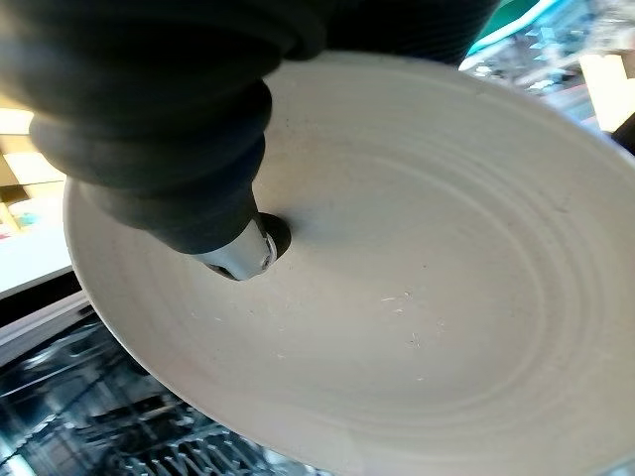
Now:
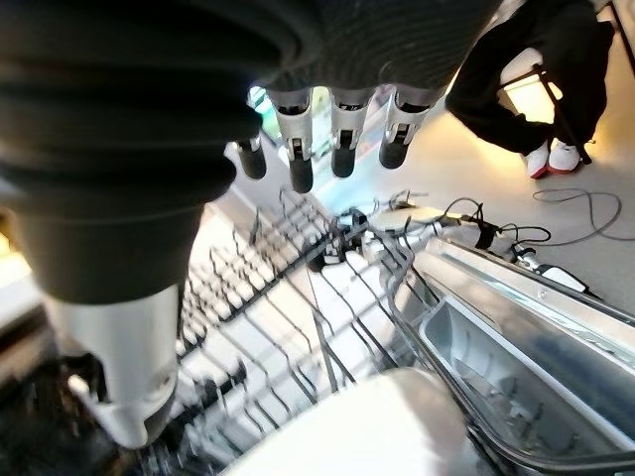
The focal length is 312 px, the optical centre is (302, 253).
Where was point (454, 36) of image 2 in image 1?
on the gripper
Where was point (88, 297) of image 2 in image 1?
moved
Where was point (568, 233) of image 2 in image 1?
out of view
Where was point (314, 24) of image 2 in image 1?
on the gripper
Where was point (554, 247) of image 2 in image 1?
out of view
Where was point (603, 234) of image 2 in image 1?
out of view
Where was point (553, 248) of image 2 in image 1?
out of view
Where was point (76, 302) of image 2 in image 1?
moved
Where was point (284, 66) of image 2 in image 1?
on the gripper
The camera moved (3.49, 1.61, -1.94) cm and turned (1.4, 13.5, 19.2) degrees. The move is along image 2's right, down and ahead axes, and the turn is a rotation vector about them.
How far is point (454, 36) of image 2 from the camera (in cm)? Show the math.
Same point in image 1: it moves with the camera, so can't triangulate
Depth ≈ 7.0 cm
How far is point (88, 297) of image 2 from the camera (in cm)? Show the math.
Same point in image 1: it moved, so can't triangulate
Depth ≈ 9.9 cm
